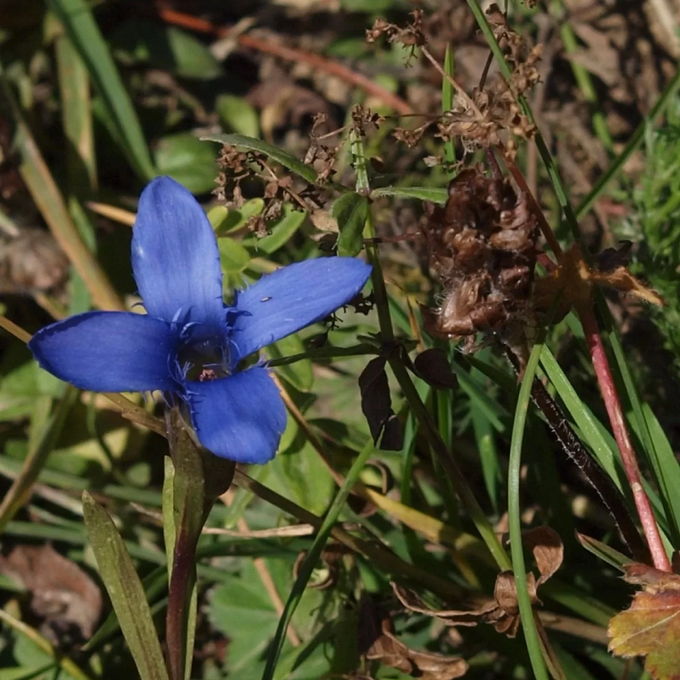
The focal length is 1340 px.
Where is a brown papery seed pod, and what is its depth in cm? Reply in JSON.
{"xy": [481, 259], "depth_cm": 15.1}
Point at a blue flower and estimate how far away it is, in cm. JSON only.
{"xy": [197, 326], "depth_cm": 16.3}
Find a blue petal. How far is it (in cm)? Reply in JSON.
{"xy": [177, 257], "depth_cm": 16.0}
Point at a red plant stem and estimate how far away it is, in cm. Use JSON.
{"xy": [622, 439], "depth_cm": 16.4}
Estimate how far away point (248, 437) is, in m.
0.141
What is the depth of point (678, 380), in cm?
20.5
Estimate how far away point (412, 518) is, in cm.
19.7
